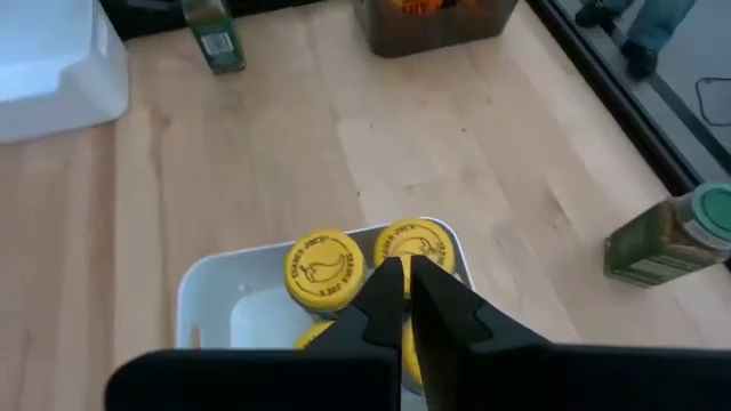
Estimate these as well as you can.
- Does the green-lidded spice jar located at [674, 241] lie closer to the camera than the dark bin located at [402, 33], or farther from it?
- Closer
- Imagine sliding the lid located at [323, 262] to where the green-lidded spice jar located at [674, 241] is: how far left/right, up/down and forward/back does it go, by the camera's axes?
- 243 millimetres right / 9 millimetres up / 37 millimetres forward
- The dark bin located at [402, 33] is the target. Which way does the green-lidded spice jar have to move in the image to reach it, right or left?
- Left
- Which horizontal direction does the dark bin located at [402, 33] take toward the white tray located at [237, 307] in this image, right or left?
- Left
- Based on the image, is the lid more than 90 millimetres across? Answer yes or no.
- No
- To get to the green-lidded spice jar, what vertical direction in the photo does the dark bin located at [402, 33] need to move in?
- Down
